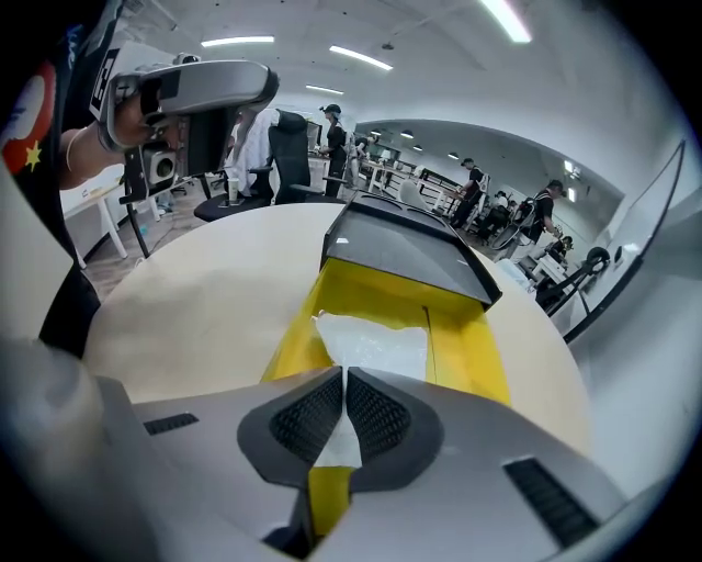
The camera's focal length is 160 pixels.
The surface at (203, 280) to the surface at (246, 186), how far, in millimeters?
=> Close to 1371 millimetres.
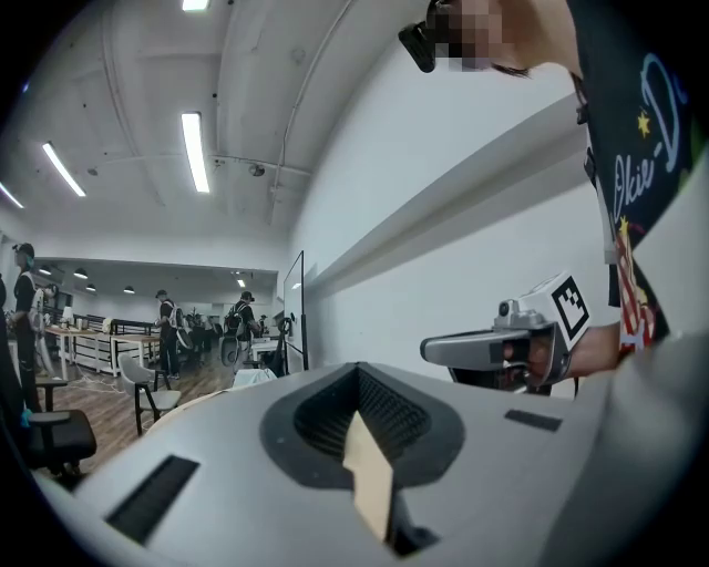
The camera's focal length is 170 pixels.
The surface at (294, 270) to the surface at (322, 164), how far, in millimeters?
=> Close to 1271 millimetres.
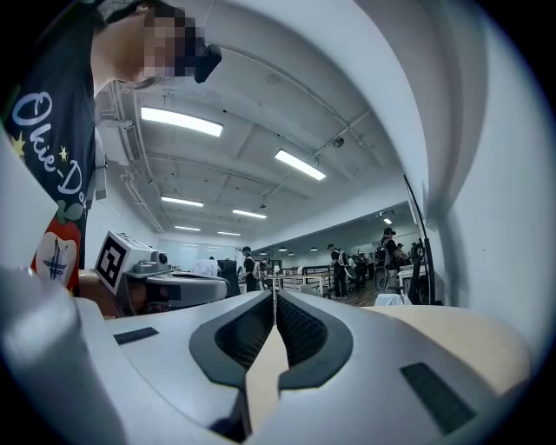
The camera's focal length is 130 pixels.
The surface at (393, 192) to the surface at (242, 226), how far, in millimeters?
=> Close to 5673 millimetres.
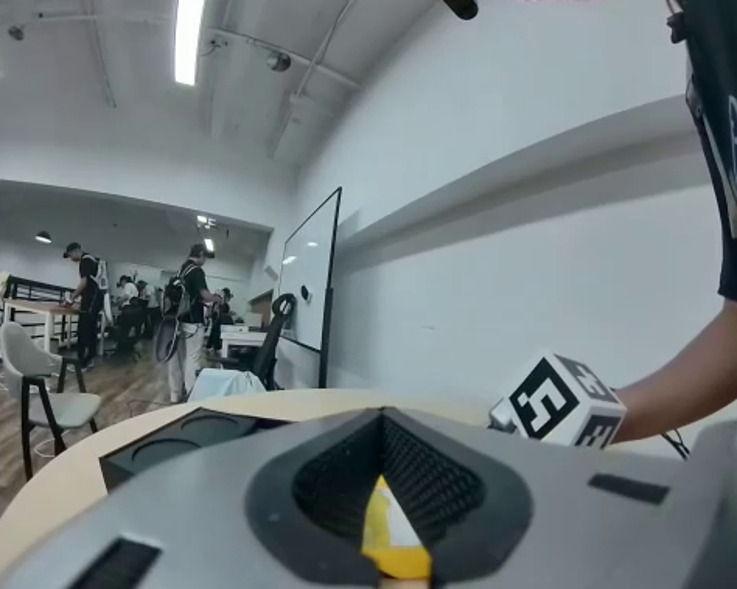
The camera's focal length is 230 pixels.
The surface at (426, 283) to the surface at (297, 165), how far, in millimeters?
=> Close to 3051 millimetres.
